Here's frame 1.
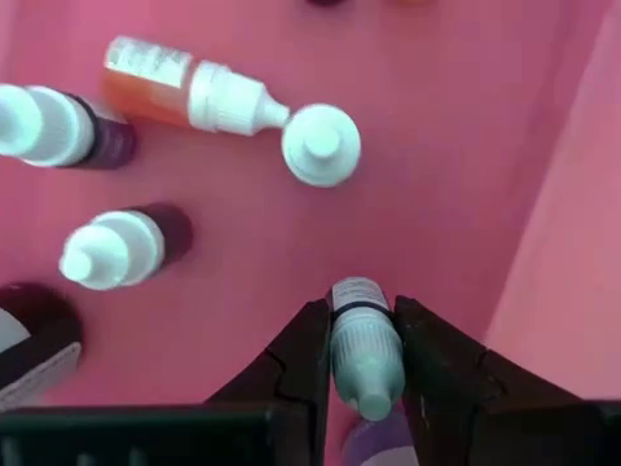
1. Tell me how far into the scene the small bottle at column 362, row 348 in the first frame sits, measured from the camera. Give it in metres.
~0.083 m
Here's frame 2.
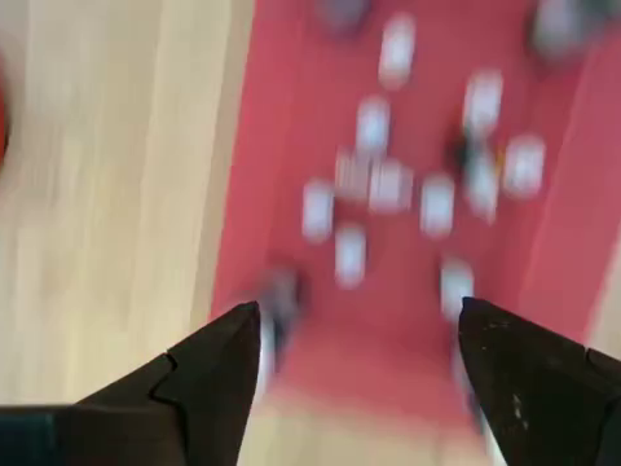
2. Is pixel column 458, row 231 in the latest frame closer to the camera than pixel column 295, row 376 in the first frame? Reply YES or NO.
NO
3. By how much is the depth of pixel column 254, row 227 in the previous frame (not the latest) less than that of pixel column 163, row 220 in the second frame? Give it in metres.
0.160 m
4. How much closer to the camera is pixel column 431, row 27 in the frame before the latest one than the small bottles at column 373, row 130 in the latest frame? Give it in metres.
0.138 m
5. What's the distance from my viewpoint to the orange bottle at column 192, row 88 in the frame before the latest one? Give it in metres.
~0.107 m
